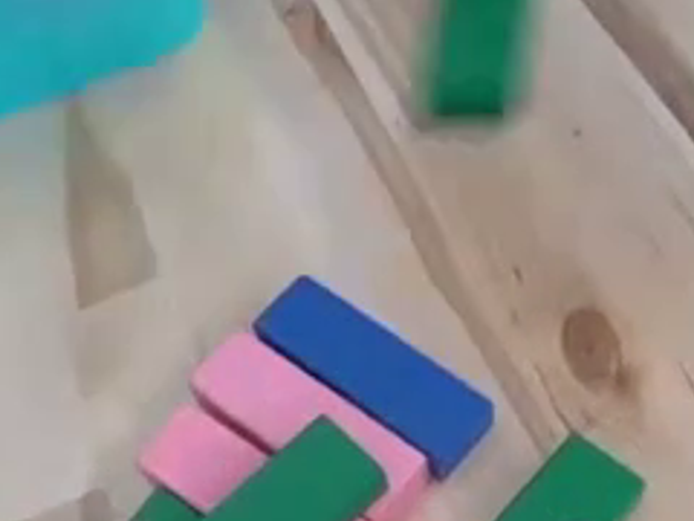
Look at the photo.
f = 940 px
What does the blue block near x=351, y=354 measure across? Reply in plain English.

Around 24 millimetres across.

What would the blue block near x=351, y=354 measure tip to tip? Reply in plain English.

Around 76 millimetres long.

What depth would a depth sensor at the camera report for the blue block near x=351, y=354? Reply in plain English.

280 millimetres or so.

